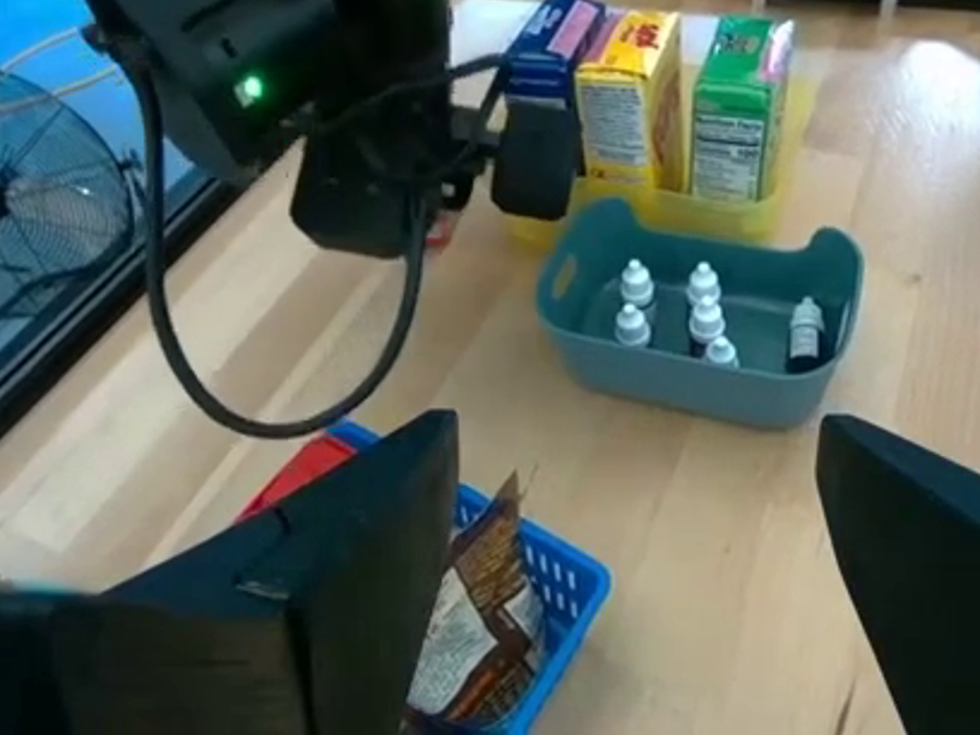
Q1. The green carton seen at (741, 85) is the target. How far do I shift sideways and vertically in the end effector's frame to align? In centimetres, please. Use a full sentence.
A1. It's 7.6 cm to the right and 2.9 cm up in the gripper's frame.

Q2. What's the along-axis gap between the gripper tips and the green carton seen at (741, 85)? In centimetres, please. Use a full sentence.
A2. Only counting the approach direction, the green carton seen at (741, 85) is forward of the fingertip plane by 30.4 cm.

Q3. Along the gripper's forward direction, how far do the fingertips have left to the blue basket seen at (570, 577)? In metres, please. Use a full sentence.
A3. Along the gripper's pointing direction, the blue basket seen at (570, 577) lies ahead of the fingertips by 0.157 m.

